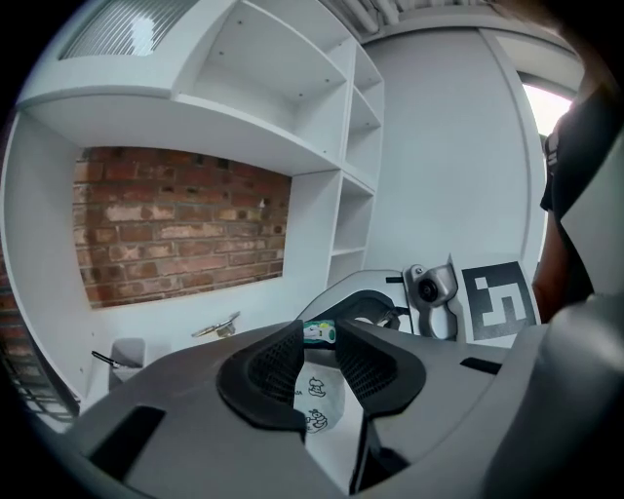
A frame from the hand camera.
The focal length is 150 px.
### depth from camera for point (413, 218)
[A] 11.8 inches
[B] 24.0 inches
B

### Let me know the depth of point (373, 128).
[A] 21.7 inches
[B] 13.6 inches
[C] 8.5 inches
A

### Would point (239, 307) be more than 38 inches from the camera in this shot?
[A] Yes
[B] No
B

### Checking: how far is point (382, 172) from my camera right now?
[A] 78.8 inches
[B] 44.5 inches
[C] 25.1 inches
C

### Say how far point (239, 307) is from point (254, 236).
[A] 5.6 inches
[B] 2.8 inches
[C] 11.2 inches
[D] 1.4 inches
C

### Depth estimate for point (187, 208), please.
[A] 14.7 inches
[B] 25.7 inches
A

